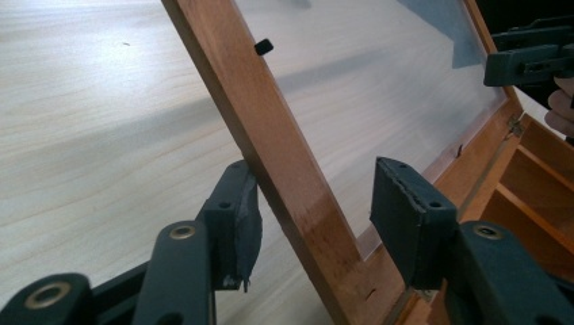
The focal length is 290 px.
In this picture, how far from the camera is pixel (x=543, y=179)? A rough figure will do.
202 mm.
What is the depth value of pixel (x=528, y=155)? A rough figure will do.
206 mm.
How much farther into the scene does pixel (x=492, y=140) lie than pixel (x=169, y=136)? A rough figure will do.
28 mm.
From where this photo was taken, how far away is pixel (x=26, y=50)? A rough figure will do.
181 mm.
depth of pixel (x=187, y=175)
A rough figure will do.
166 mm.
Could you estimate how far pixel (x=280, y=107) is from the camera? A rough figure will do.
94 mm.
